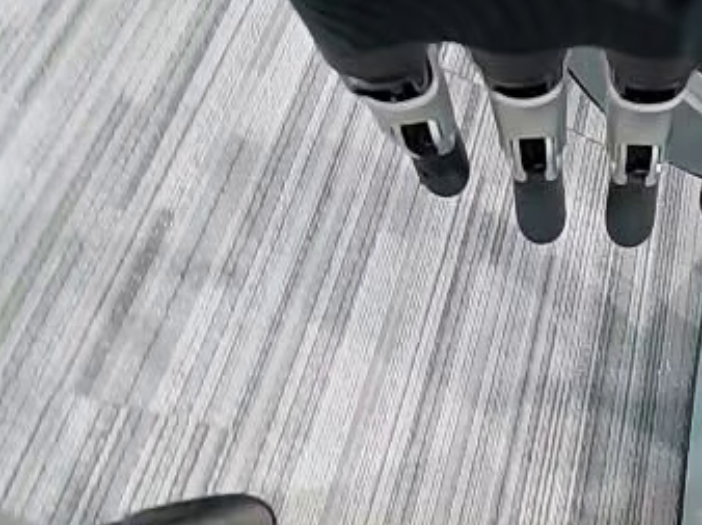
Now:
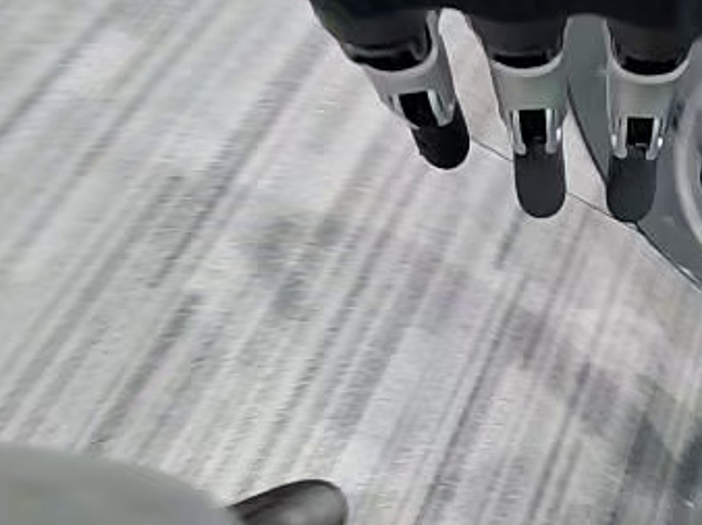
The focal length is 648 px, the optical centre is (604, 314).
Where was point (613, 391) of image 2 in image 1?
[577, 278]
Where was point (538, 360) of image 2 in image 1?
[506, 255]
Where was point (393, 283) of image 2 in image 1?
[359, 192]
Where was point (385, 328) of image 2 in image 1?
[359, 235]
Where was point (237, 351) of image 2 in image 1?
[220, 265]
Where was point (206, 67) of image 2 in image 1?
out of view
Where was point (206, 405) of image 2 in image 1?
[200, 318]
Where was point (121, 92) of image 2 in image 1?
[55, 21]
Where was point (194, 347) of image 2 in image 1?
[177, 264]
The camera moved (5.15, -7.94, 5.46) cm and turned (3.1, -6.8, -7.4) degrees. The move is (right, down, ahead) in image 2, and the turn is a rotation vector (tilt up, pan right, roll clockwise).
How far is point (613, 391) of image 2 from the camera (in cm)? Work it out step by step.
Match in image 1: (577, 278)
Lens distortion: small
Without the rotation = (577, 278) rotated by (-3.1, 6.8, 7.4) degrees = (656, 315)
Parallax in y = 315 - 391 = -76 px
Pixels from centre = 315 - 314 = 1 px
Depth = (focal length × move down - pixels from centre × move ahead) / parallax = (648 × (-7.94) - 1 × 5.46) / (-76) = (-5145.12 - 5.46) / (-76) = -5150.58 / (-76) = 67.8 cm
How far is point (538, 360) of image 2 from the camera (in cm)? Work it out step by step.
Match in image 1: (506, 255)
Lens distortion: small
Without the rotation = (506, 255) rotated by (-3.1, 6.8, 7.4) degrees = (590, 284)
Parallax in y = 284 - 360 = -76 px
Pixels from centre = 284 - 314 = -30 px
Depth = (focal length × move down - pixels from centre × move ahead) / parallax = (648 × (-7.94) - (-30) × 5.46) / (-76) = (-5145.12 - (-163.8)) / (-76) = -4981.32 / (-76) = 65.5 cm
